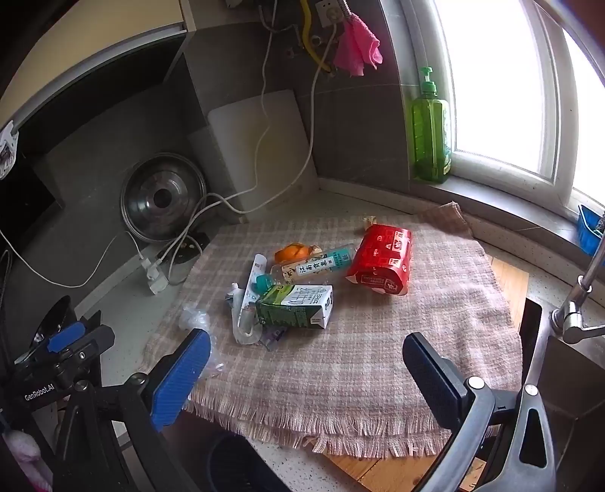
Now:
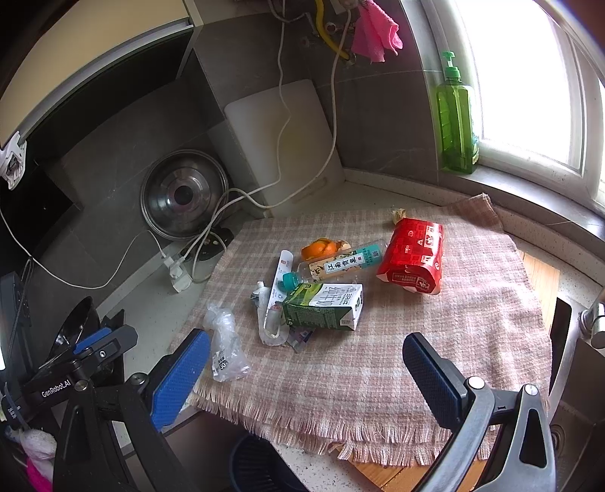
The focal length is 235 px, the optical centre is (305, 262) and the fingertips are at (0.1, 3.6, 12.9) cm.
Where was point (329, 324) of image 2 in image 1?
[300, 323]
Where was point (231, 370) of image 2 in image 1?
[206, 367]
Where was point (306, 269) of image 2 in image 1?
[279, 271]
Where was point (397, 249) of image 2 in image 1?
[366, 253]
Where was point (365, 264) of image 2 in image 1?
[335, 267]
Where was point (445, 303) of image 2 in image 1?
[413, 303]
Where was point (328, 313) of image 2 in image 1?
[299, 312]
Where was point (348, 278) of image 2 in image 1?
[319, 280]
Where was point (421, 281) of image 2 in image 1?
[389, 282]
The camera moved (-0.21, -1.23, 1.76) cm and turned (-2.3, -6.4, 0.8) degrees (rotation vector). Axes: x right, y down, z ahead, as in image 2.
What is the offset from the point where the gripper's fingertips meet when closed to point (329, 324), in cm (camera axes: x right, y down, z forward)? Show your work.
Same point in image 1: (300, 323)
Lens distortion: too large to triangulate
Depth by eye ≈ 31.6 cm
Right of the camera ≈ 3.3 cm
Down from the camera ≈ 8.6 cm
Offset = (right, down, depth) - fingertips = (3.3, 8.6, 31.6) - (0.1, 3.6, 12.9) = (3.2, 5.0, 18.7) cm
Between the fingers? no
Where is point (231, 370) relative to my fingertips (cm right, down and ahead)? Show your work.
Same point in image 1: (206, 367)
Lens distortion: too large to triangulate
Depth by eye ≈ 30.6 cm
Right of the camera ≈ -10.9 cm
Down from the camera ≈ 15.8 cm
Offset = (right, down, depth) - fingertips = (-10.9, 15.8, 30.6) - (0.1, 3.6, 12.9) = (-11.0, 12.2, 17.7) cm
Between the fingers? no
